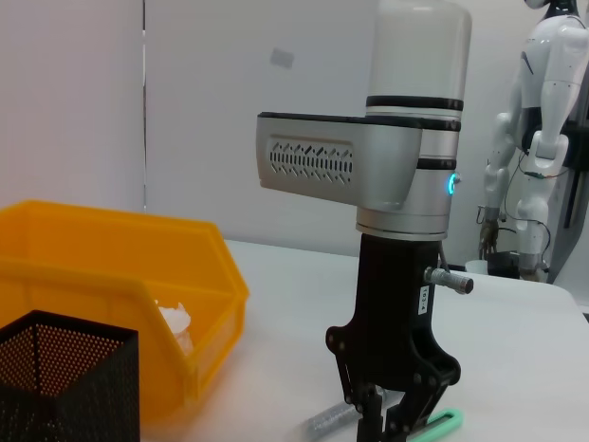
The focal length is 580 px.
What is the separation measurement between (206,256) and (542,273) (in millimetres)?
1604

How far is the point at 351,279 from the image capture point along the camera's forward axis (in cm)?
72.4

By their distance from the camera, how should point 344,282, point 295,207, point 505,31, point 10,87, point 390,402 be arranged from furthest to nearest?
point 505,31 > point 295,207 > point 344,282 > point 10,87 > point 390,402

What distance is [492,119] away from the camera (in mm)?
2464

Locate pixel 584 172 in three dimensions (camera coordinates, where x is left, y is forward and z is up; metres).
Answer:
(-0.933, 1.892, 0.157)

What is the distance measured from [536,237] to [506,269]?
285 millimetres

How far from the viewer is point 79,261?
52.5cm

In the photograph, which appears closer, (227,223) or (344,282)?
(344,282)

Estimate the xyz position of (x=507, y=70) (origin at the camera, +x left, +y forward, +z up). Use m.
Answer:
(-0.871, 2.397, 0.615)

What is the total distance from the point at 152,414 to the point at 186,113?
0.514 metres

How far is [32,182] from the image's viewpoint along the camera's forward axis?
0.610 m

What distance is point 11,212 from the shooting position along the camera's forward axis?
50.6 cm

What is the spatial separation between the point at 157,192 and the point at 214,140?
12.1cm

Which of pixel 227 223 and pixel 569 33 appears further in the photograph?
pixel 569 33

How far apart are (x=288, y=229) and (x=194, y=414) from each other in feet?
1.417

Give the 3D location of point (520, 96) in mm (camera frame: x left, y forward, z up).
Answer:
(-776, 2020, 430)

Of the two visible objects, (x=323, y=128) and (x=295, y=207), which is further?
(x=295, y=207)

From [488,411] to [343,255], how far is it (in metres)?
0.366

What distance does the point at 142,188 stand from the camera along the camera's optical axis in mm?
865

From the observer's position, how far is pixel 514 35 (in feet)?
7.729

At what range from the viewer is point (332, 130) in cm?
28.6

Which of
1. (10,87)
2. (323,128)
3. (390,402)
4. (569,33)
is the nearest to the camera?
(323,128)

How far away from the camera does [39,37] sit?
591 millimetres
